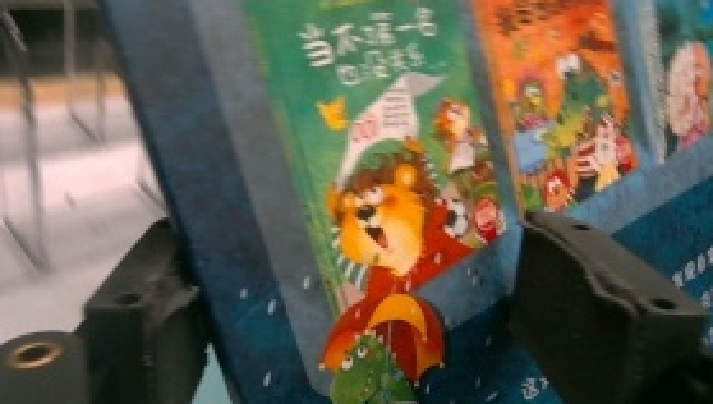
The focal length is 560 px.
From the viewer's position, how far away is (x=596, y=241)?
89 millimetres

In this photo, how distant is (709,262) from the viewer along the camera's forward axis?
0.170 metres

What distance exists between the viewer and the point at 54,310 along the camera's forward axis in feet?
0.799

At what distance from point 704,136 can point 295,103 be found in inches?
5.05

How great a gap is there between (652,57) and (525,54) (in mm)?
47

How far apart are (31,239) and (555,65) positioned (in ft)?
0.822

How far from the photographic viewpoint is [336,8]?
0.110m

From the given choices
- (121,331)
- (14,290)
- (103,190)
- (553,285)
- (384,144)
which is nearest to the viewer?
(121,331)

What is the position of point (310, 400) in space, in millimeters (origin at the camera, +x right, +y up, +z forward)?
(-9, -38, 106)

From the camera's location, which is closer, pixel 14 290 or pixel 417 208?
pixel 417 208

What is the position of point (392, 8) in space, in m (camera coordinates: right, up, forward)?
(0.007, 0.040, 0.116)

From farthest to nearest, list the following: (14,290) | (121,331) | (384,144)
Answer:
(14,290)
(384,144)
(121,331)

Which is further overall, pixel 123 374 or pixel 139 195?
pixel 139 195

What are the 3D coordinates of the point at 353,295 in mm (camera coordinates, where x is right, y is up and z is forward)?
(-1, -19, 111)

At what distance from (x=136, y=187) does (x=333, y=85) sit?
0.260 metres

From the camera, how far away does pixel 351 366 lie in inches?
4.34

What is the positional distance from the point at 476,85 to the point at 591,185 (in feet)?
0.132

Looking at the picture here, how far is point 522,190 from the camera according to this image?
133 millimetres

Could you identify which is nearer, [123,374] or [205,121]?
[123,374]

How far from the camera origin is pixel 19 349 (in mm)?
64

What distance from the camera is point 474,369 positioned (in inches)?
4.89

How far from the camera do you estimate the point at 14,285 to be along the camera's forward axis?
24.8cm
